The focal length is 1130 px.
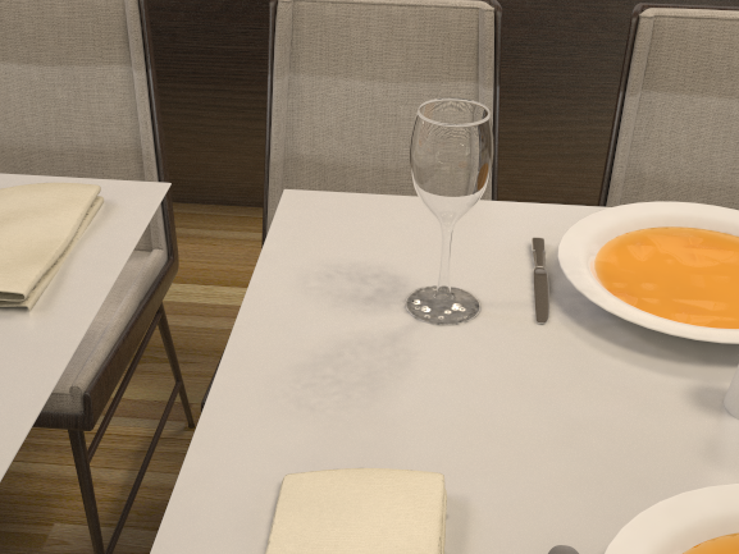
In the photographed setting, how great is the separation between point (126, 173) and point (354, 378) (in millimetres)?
927

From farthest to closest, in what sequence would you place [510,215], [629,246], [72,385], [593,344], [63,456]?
[63,456], [72,385], [510,215], [629,246], [593,344]

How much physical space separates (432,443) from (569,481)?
129 millimetres

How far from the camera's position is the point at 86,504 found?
1.70 m

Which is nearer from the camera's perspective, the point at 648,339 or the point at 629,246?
the point at 648,339

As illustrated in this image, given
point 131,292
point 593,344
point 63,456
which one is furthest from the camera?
point 63,456

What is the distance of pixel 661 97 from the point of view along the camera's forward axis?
1786 millimetres

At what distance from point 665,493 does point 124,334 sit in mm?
977

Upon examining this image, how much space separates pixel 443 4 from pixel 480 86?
14 cm

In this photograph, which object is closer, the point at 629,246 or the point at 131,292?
the point at 629,246

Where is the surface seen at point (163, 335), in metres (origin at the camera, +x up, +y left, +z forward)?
(-0.11, 0.38, 2.09)

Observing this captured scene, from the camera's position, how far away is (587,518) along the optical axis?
0.96 meters

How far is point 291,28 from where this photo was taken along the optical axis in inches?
70.7

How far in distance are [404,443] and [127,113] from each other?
1.03m

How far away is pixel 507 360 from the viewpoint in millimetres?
1162

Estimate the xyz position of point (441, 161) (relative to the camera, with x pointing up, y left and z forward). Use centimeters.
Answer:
(11, -7, 112)

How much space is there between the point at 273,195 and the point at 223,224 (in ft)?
3.88

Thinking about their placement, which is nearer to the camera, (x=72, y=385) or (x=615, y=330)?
(x=615, y=330)

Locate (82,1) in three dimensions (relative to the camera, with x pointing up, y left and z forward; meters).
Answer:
(0.44, 0.46, 1.81)

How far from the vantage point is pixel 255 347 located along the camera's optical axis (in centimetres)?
118

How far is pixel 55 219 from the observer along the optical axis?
4.52ft

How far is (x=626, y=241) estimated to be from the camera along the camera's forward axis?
4.43 ft

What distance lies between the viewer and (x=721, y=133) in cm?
179
